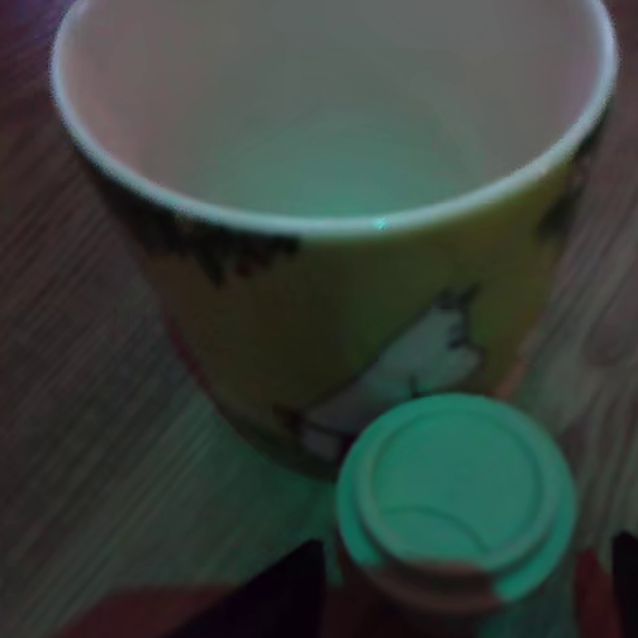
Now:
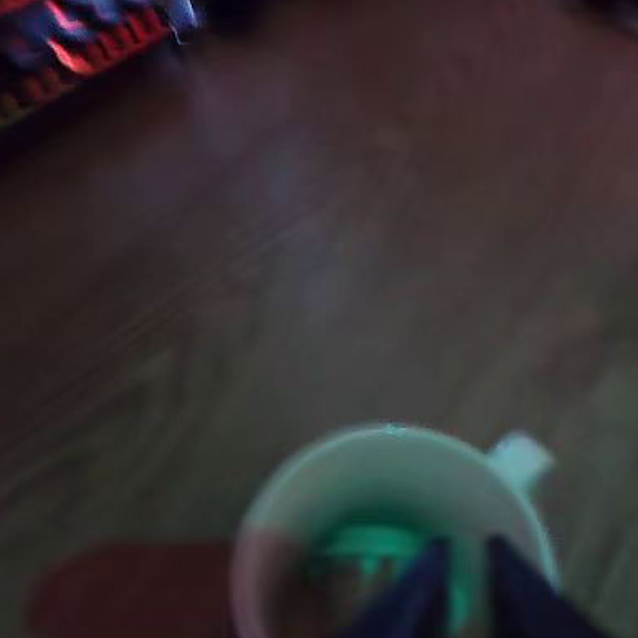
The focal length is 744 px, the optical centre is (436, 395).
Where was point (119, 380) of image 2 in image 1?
[25, 88]
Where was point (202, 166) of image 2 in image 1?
out of view
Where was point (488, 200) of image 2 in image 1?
out of view
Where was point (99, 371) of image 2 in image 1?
[1, 81]
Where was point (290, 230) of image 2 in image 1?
out of view
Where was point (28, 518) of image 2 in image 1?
out of view
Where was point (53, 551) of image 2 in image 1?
out of view
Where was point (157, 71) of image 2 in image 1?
out of view
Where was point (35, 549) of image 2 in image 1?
out of view
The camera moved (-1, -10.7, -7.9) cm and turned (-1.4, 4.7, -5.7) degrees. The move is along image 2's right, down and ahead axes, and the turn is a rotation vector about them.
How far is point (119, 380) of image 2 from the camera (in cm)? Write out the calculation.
Match in image 1: (25, 88)
Lens distortion: small
With the camera's turn undone = (25, 88) rotated by (1.4, -4.7, 5.7) degrees = (-28, 6)
Shift in y = 6 - 380 = -374 px
Pixels from centre = 6 - 395 = -389 px
Depth = (focal length * move down - pixels from centre * move ahead) / shift = (744 * (-10.7) - (-389) * (-7.9)) / (-374) = (-7960.8 - 3073.1) / (-374) = -11033.9 / (-374) = 29.5 cm
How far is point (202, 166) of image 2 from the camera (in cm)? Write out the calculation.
Match in image 1: out of view, so can't triangulate
Estimated depth ~ 36.2 cm
